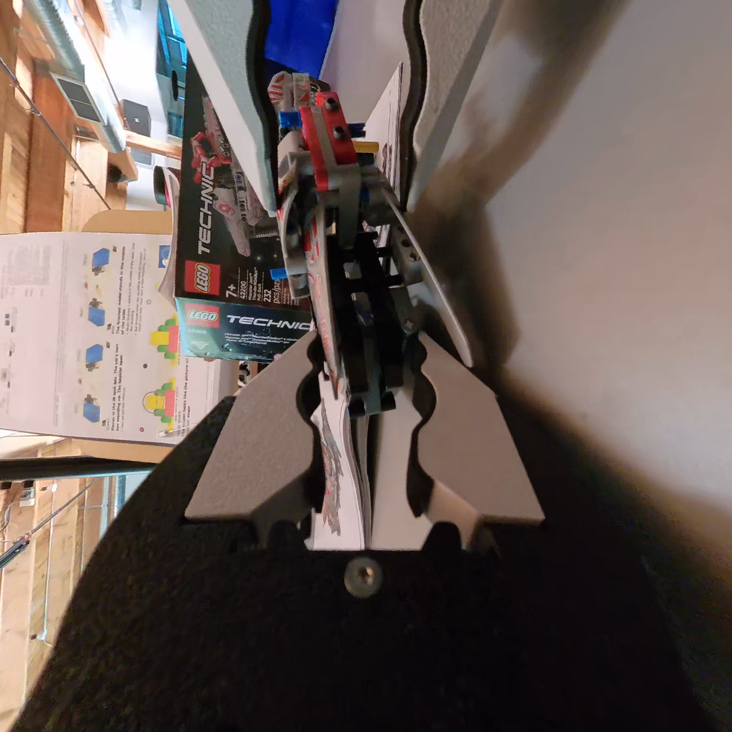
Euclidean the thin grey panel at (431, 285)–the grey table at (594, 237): 5 centimeters.
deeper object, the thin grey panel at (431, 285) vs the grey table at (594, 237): The thin grey panel.
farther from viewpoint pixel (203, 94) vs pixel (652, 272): Pixel (203, 94).
